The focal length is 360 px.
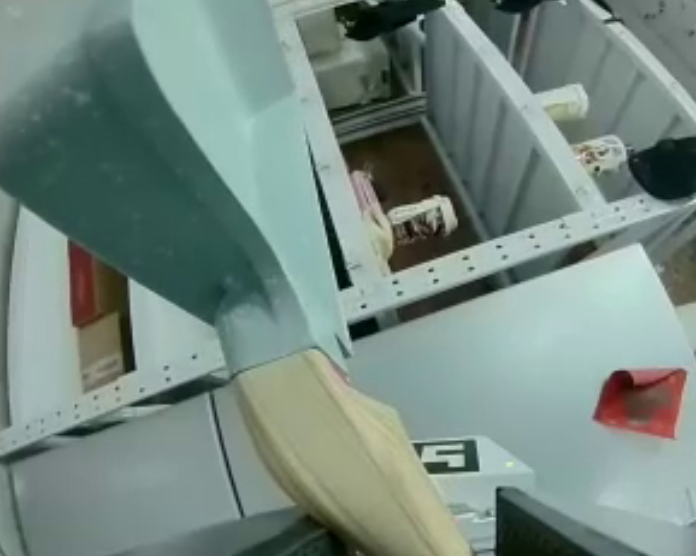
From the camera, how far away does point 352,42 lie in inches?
59.42

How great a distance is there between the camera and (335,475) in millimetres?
106

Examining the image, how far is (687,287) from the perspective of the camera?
1090mm

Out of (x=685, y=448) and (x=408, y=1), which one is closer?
(x=685, y=448)

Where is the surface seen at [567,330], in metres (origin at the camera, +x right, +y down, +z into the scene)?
(0.380, 0.090, 0.553)

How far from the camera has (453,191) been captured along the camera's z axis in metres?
1.435

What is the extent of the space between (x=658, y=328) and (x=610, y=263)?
0.517ft

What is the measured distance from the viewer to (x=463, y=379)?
0.565m

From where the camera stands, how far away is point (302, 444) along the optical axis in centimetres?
11.1

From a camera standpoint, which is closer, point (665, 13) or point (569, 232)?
point (569, 232)

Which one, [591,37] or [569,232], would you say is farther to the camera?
[591,37]

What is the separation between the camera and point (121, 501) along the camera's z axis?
0.635m

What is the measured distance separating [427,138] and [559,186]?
101.1cm

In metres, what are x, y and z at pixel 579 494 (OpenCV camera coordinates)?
(0.367, 0.359, 0.454)

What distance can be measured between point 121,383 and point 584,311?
87.8cm

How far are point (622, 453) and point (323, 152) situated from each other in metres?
0.810

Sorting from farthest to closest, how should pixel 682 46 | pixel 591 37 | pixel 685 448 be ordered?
1. pixel 682 46
2. pixel 591 37
3. pixel 685 448

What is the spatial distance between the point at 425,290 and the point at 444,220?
28.3 cm

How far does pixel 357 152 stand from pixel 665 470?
156.9cm

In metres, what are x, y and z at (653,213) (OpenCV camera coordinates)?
(0.586, -0.142, 0.550)

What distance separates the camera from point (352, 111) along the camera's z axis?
164.3cm

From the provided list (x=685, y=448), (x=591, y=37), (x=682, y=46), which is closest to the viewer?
(x=685, y=448)

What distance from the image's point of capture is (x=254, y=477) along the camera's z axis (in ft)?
1.962
